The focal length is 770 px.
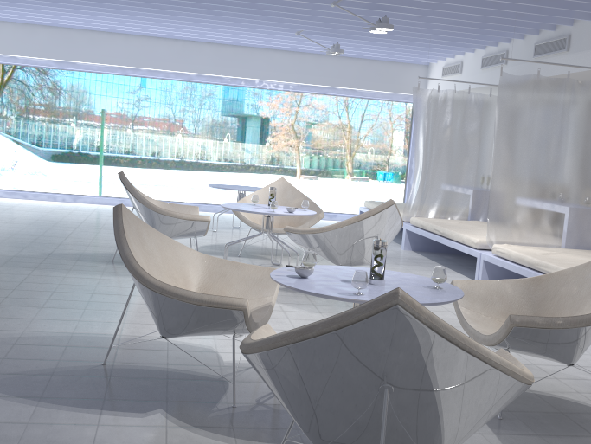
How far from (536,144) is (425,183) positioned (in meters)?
2.26

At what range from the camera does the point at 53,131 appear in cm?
1251

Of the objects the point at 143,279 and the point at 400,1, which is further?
the point at 400,1

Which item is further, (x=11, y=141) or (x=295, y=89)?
(x=11, y=141)

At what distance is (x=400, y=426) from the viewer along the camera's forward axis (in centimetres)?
212

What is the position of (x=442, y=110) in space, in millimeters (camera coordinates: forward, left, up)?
(8773, -1679, 1274)

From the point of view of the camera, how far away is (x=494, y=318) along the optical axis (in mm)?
3822

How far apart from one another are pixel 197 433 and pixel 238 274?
3.66 ft

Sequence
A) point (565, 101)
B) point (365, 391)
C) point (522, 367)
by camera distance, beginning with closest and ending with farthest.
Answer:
point (365, 391) < point (522, 367) < point (565, 101)

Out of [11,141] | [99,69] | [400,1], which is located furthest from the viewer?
[11,141]

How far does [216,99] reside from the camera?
507 inches

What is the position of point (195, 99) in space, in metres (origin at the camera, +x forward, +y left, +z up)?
(12.82, 1.66, 2.05)

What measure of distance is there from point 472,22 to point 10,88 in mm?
7759

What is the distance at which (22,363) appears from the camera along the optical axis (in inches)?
138

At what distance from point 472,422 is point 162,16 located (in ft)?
25.9

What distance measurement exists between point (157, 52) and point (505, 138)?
5.99 metres

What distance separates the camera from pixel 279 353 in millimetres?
2100

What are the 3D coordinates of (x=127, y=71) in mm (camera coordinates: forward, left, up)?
(11018, 2412, 2163)

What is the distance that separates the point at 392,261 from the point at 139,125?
6.40m

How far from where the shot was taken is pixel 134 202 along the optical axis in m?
6.24

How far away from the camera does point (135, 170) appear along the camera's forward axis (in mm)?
12790

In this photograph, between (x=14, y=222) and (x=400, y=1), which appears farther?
(x=14, y=222)

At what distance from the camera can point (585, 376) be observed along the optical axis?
4.07 meters
